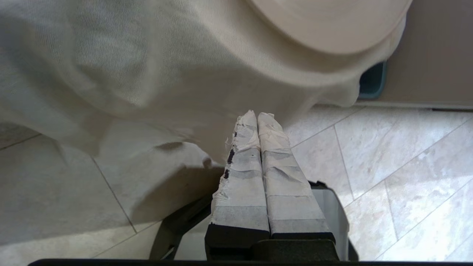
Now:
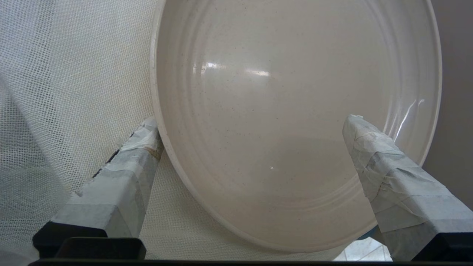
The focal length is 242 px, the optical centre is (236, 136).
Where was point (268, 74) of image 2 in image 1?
out of view
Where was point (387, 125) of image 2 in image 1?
out of view
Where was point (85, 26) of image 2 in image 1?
out of view
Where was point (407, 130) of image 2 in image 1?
out of view
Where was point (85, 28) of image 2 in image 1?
out of view
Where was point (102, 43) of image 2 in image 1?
out of view
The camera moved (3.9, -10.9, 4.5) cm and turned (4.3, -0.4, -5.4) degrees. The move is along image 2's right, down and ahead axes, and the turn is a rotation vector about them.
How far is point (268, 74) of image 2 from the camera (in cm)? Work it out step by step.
In image 1: out of view, so can't triangulate
Estimated depth ≈ 15.3 cm
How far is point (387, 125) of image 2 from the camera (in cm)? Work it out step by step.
In image 1: out of view, so can't triangulate
Estimated depth ≈ 18.2 cm
